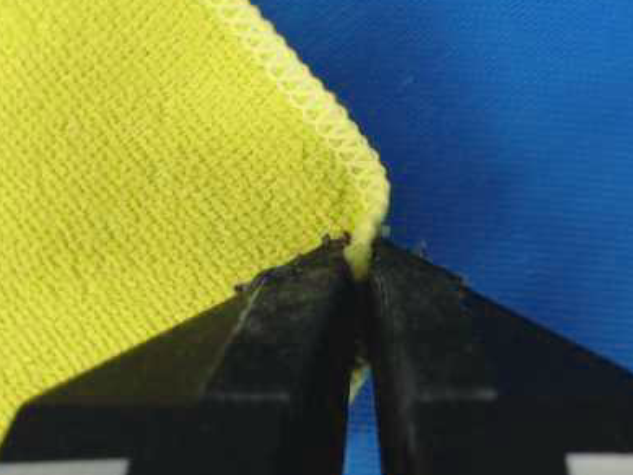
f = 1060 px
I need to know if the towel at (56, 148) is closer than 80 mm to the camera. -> no
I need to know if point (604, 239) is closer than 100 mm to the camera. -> no
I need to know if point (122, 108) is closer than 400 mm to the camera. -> yes
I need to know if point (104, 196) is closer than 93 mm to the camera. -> no
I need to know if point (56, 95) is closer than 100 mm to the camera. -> no
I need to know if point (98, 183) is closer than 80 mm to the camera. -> no
